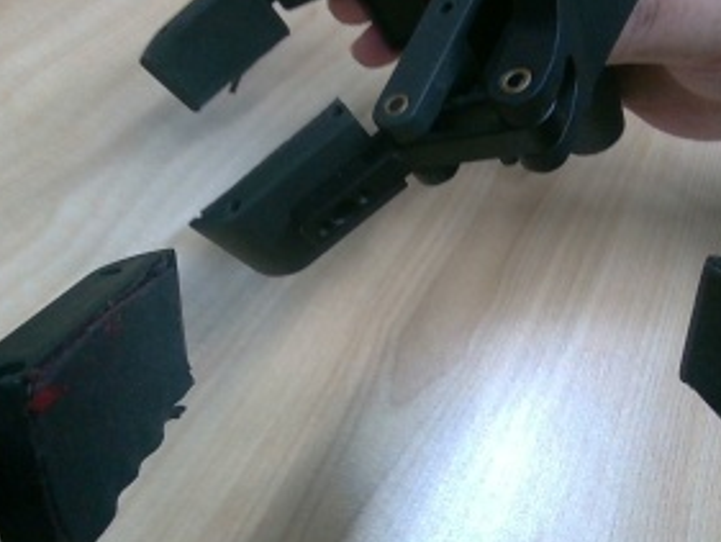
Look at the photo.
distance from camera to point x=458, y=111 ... 102 millimetres
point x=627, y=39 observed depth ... 130 millimetres
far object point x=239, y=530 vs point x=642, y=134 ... point x=642, y=134
